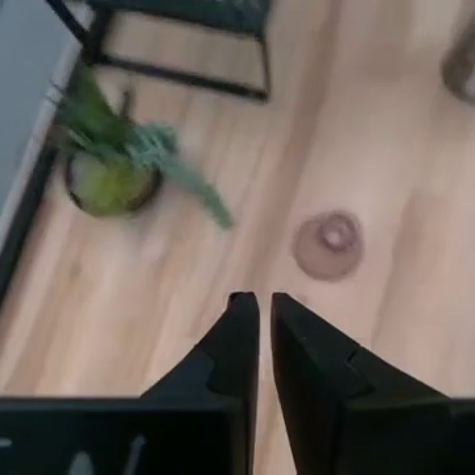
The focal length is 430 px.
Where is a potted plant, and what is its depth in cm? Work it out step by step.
Pixel: (122, 153)
Edges: (93, 215), (170, 129)
Size in pixels = √((170 − 93)² + (215 − 129)²) = 115 px
Physical size ≈ 11.3 cm
Distance from the camera = focal length × physical size ÷ size in pixels = 430 × 11.3 ÷ 115 = 42.3 cm
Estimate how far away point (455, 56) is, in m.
0.419
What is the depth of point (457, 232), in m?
0.424
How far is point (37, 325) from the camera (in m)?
0.466
